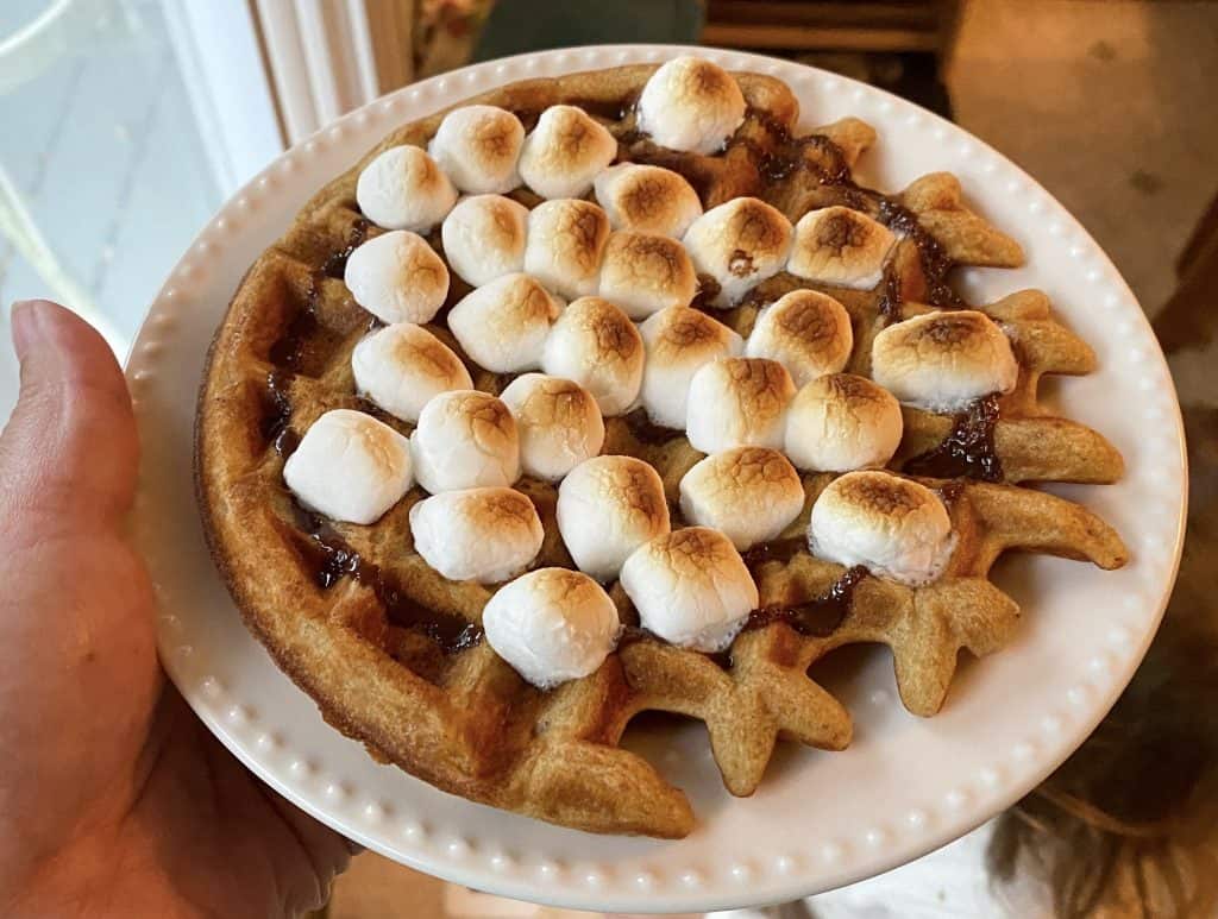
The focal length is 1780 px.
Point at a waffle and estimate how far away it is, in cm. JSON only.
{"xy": [803, 614], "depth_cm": 30.3}
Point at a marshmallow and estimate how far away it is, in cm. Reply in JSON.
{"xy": [881, 527], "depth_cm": 29.9}
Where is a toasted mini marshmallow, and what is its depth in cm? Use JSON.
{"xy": [945, 359], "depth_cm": 32.0}
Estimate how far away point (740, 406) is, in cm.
31.3
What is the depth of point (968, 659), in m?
0.310
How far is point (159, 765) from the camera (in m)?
0.339
